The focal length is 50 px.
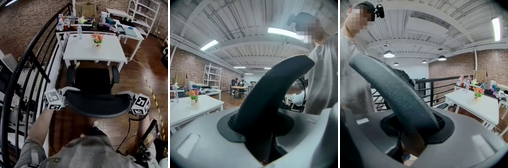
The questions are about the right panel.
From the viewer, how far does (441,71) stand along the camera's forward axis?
489.5cm

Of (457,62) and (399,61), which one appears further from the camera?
(399,61)

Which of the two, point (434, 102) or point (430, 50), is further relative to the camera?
point (434, 102)

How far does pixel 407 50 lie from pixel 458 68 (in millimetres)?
4156

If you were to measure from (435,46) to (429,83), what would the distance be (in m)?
5.14

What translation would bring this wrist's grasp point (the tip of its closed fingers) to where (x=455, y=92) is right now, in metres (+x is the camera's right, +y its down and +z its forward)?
(0.595, 0.116, 0.745)

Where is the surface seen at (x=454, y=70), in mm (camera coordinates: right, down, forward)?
(2370, -1009, 3533)

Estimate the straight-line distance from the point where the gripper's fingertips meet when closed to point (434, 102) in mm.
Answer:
6898

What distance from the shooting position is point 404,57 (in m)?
5.18

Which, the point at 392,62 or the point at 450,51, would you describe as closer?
the point at 450,51

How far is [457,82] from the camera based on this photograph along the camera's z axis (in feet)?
4.39

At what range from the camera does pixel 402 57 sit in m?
5.06

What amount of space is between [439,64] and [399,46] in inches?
159.74

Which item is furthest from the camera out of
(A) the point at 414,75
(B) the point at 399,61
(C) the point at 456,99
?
(A) the point at 414,75

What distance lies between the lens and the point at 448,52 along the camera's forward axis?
12.017 ft

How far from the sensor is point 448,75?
13.479 feet

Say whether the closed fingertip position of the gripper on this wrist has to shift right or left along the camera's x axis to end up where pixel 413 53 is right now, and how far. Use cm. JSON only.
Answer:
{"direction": "left", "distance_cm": 84.4}

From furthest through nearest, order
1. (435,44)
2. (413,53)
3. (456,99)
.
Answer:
(413,53), (435,44), (456,99)

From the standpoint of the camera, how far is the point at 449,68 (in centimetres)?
389.1

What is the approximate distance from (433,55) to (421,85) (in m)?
4.12

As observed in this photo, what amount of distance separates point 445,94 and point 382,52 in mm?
4818

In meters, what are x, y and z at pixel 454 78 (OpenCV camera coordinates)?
(0.919, -0.170, 1.415)

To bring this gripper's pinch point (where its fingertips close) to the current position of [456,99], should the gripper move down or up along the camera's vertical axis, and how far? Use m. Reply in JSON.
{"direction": "down", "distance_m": 0.171}

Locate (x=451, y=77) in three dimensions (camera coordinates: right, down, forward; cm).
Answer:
(81.2, -18.2, 136.9)

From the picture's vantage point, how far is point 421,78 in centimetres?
672.7

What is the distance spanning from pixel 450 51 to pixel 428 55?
215.2 centimetres

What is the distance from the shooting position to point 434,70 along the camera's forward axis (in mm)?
5907
